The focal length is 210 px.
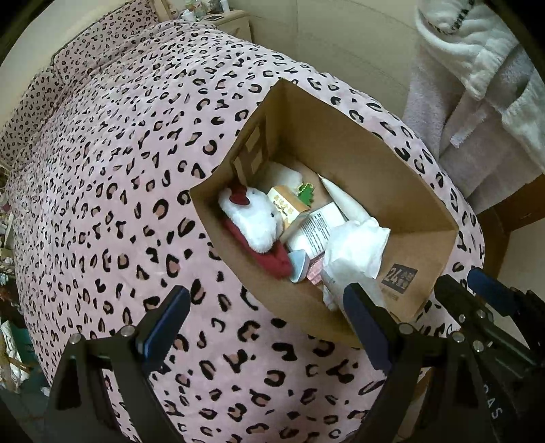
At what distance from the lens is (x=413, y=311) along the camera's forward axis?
0.454ft

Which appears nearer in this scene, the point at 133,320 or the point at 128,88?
the point at 133,320

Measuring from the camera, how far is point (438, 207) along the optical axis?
15.8 cm

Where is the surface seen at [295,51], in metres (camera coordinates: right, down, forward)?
(0.178, -1.111, 0.966)

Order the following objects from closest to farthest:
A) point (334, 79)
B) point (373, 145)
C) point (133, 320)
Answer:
point (373, 145) → point (133, 320) → point (334, 79)

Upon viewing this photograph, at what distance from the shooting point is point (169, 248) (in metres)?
0.323

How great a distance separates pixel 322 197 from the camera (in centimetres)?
31.4

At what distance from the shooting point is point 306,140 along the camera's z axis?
253mm

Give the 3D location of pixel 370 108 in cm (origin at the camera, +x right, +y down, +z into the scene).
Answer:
(21.5, -25.0, 34.8)

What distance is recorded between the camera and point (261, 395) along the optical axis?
265mm

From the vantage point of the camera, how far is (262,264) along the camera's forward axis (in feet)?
0.730

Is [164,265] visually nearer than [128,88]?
Yes

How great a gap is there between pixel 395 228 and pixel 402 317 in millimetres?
154

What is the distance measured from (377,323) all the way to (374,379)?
0.314 m

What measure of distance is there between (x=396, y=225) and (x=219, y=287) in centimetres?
27.4

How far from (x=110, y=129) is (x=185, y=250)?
0.481m

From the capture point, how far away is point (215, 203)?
19.8cm

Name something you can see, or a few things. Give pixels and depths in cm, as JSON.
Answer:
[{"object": "leopard-print bed", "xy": [102, 204], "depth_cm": 36.5}]
